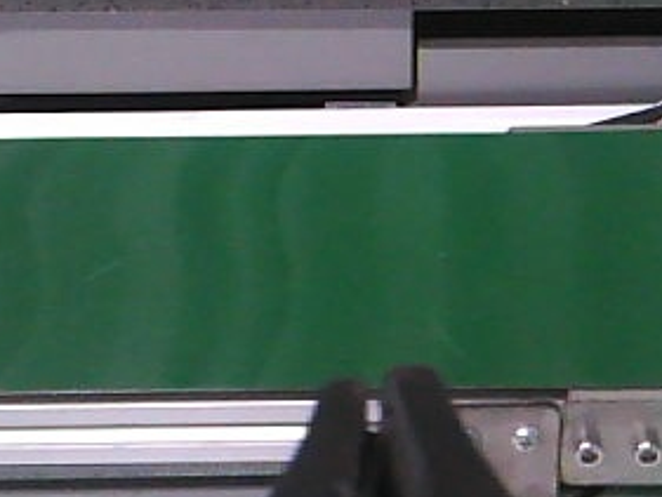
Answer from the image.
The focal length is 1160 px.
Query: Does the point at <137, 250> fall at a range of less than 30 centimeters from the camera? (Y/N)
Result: N
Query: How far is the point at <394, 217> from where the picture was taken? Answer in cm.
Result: 37.9 centimeters
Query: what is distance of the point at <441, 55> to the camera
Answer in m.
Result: 0.606 meters
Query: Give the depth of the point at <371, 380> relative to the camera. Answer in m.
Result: 0.309 meters
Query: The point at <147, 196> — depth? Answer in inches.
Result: 15.5 inches
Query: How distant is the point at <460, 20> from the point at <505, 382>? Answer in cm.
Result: 33.2 centimeters
